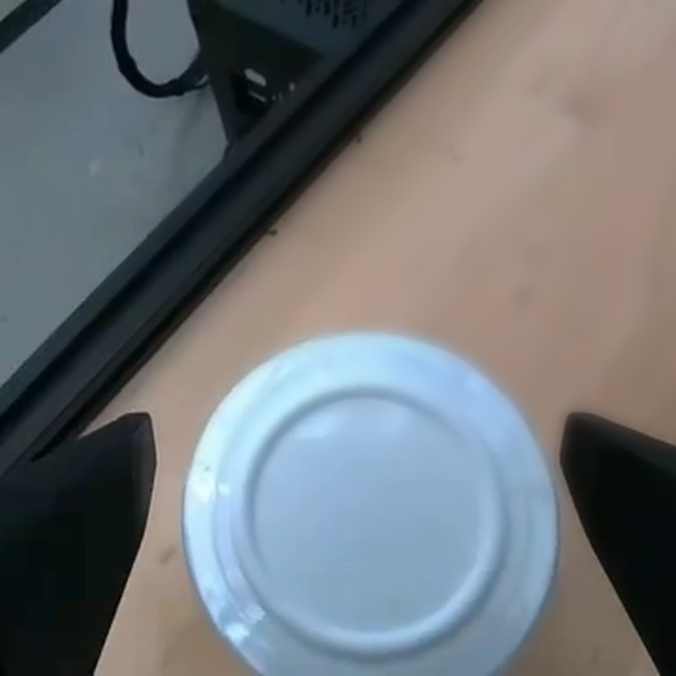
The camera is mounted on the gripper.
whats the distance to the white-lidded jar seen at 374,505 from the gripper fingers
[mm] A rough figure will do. About 39mm
